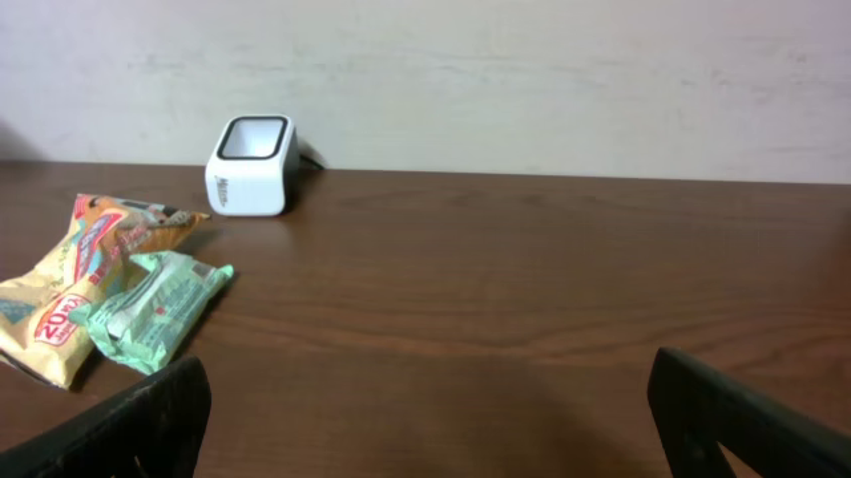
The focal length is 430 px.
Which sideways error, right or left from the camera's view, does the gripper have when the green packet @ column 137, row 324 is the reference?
Right
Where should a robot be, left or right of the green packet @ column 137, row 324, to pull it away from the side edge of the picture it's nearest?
Right
